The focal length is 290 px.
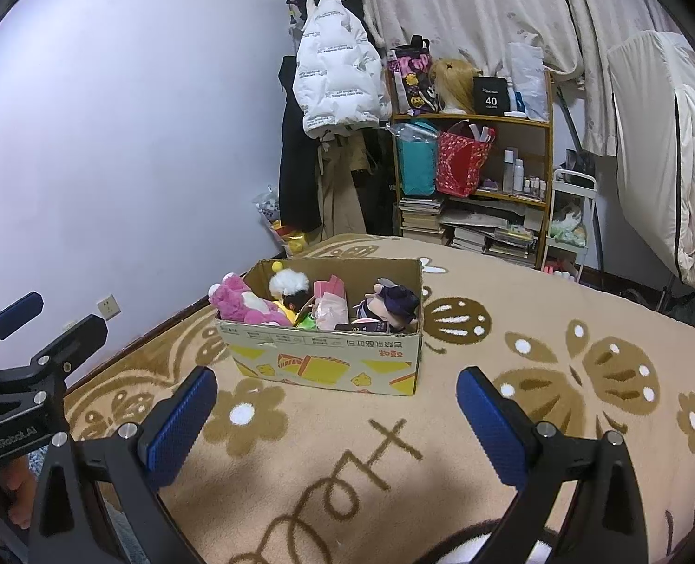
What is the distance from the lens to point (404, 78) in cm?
92.8

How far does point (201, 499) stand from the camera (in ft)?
0.693

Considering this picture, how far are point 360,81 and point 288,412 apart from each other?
1.040 meters

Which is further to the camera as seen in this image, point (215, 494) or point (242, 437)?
point (242, 437)

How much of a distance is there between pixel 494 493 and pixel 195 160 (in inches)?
54.18

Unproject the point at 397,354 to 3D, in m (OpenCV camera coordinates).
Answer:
(0.052, 0.074, 0.284)

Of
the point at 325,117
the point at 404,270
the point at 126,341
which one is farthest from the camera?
the point at 126,341

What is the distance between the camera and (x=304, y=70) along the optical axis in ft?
2.731

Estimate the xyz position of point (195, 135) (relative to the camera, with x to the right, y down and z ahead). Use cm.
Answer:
(-65.3, -64.2, 99.8)

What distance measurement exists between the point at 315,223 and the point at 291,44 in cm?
108.2

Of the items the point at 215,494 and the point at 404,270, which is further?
the point at 404,270

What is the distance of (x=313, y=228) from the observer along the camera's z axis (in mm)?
1321

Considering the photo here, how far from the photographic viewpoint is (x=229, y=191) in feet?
3.966

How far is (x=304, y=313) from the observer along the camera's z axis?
15.40 inches

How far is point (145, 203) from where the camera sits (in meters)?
0.925

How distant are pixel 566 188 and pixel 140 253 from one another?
1.706 metres

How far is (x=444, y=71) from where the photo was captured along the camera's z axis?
89.4cm

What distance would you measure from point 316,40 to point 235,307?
1.070 metres

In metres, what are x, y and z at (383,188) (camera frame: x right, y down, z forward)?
(0.181, -0.460, 1.348)

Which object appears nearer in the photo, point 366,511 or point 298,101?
point 366,511

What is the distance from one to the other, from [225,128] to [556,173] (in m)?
1.409

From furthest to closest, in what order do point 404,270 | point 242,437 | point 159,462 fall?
1. point 404,270
2. point 242,437
3. point 159,462

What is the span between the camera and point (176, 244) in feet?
3.551
